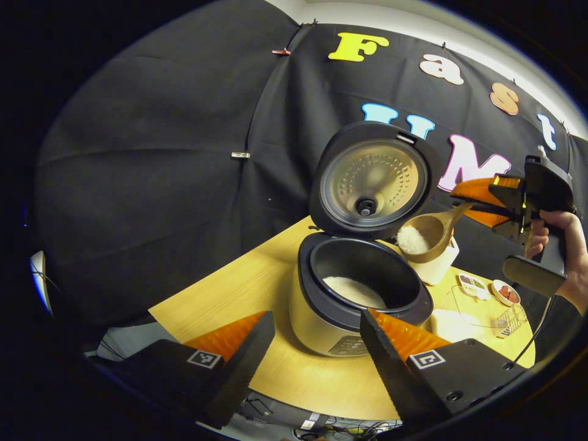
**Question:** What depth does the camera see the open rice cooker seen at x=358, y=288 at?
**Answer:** approximately 0.371 m

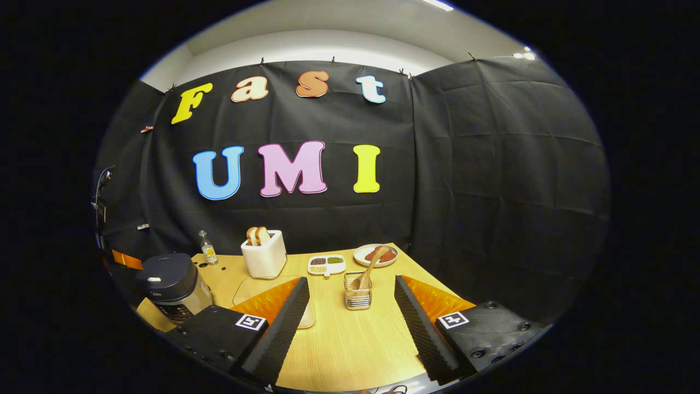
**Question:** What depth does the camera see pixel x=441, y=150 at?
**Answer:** approximately 0.997 m

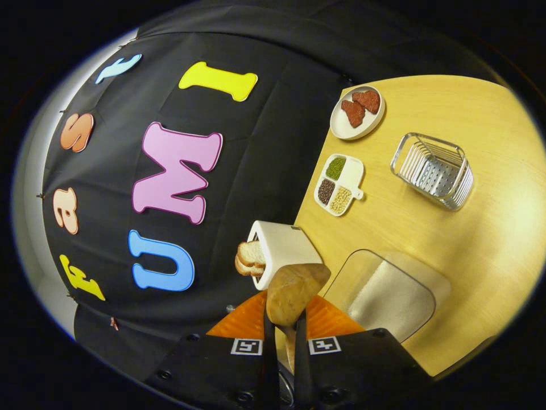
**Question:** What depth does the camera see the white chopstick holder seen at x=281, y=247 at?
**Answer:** approximately 0.437 m

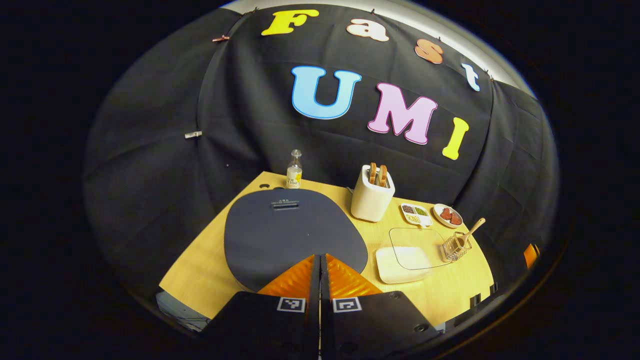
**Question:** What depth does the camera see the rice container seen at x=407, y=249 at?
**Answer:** approximately 0.435 m

